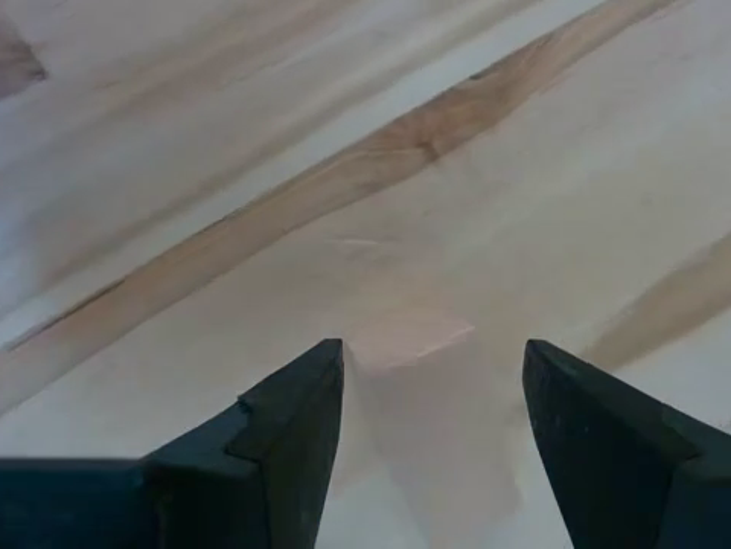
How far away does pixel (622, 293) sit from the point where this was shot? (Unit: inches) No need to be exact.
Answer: 7 inches
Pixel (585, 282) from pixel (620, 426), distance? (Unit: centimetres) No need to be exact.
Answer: 11 centimetres
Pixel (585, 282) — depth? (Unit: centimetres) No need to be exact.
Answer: 17 centimetres
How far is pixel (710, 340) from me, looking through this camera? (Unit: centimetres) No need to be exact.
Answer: 19 centimetres
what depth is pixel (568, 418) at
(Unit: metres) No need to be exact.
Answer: 0.08 metres
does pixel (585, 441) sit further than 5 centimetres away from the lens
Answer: yes
